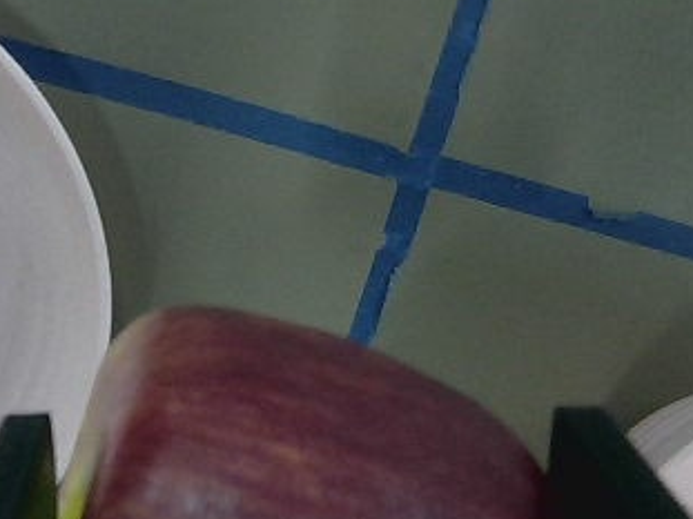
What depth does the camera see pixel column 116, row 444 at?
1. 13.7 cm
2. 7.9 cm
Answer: 1
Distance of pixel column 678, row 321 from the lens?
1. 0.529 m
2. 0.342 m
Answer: 2
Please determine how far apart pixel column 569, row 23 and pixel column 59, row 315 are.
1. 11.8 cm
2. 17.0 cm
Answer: 2
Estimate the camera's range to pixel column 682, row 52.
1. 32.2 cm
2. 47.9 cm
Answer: 1
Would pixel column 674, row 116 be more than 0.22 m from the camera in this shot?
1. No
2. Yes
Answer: 2
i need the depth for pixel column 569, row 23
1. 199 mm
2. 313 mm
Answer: 2
